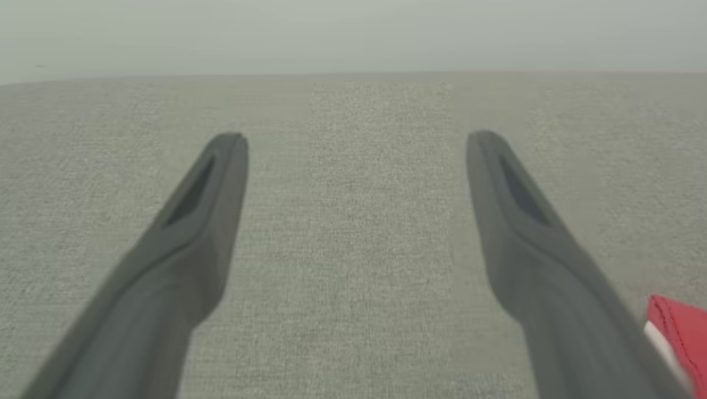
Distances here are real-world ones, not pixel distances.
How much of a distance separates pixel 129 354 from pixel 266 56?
2.016 ft

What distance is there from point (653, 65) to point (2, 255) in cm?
68.2

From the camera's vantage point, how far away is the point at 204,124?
411mm

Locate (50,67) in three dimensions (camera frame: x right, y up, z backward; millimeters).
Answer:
(-369, 160, -670)

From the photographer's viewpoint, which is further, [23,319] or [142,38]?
[142,38]

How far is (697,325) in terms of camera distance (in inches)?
9.35

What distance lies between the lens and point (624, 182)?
1.106 ft

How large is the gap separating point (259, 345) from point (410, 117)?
0.689ft

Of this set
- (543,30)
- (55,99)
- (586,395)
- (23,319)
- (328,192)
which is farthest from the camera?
(543,30)

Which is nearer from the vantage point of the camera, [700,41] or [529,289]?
[529,289]

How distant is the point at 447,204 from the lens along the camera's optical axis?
1.069ft

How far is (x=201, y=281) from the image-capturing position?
0.084 meters

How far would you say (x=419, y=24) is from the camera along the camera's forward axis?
0.619 m

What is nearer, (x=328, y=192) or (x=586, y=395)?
(x=586, y=395)

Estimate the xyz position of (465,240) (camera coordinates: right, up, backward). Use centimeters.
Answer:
(6.0, -2.1, -30.3)

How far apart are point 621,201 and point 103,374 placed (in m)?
0.317

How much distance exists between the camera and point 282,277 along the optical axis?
0.288m

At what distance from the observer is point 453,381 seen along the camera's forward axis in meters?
0.243

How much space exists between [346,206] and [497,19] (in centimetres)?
39.4

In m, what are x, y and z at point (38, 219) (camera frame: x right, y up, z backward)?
(-0.180, -0.011, -0.329)

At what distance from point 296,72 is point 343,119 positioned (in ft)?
0.905

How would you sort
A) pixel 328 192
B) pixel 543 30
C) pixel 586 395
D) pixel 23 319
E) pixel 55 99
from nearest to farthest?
pixel 586 395, pixel 23 319, pixel 328 192, pixel 55 99, pixel 543 30

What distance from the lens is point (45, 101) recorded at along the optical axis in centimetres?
45.8
